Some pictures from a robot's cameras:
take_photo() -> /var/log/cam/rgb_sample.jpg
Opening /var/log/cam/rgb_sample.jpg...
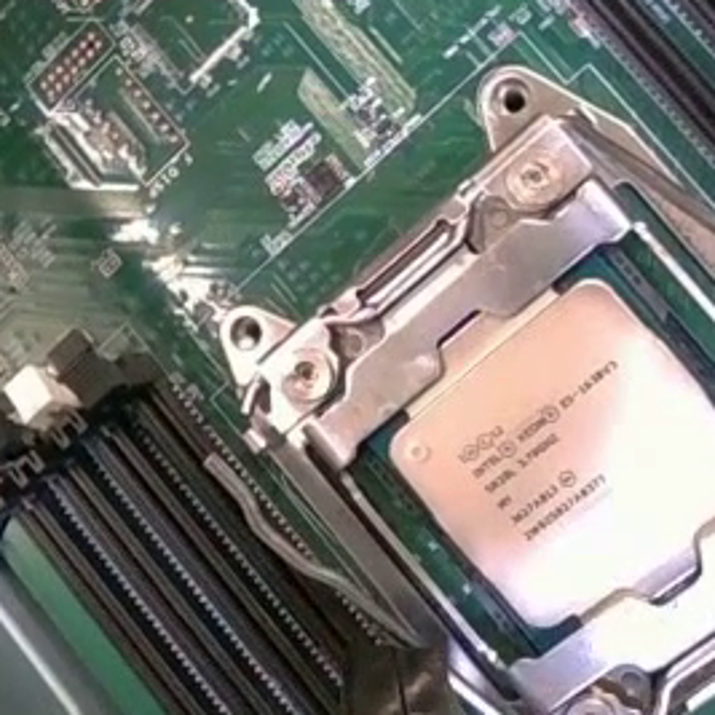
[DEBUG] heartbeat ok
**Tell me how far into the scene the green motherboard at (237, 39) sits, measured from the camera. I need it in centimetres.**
~17.2 centimeters.

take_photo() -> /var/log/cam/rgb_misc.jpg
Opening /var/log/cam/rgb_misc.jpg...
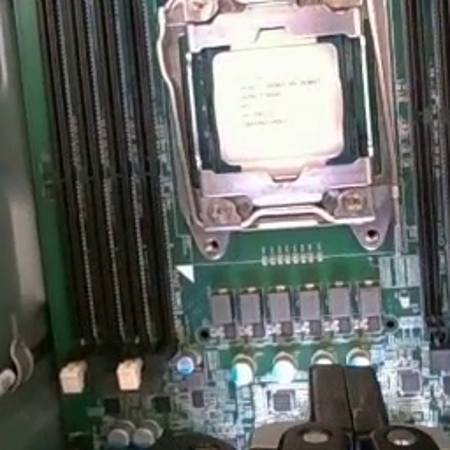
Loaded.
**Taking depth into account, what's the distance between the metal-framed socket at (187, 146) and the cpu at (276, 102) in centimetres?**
~3.5 centimeters.

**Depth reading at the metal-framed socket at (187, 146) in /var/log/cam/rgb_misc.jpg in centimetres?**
~23.9 centimeters.

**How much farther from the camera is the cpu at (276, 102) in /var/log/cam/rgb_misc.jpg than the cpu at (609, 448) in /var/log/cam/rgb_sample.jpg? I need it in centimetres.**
7.5 centimeters.

